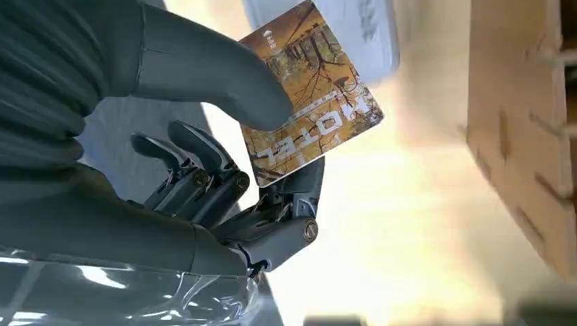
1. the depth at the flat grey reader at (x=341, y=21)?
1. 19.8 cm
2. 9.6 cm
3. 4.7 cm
1.
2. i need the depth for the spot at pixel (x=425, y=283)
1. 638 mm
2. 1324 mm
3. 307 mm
3.
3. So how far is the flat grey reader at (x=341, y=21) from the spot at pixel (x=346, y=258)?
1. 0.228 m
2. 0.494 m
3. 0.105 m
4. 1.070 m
1.
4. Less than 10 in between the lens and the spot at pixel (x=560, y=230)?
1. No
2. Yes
2.
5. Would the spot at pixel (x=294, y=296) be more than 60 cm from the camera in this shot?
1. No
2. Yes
1.
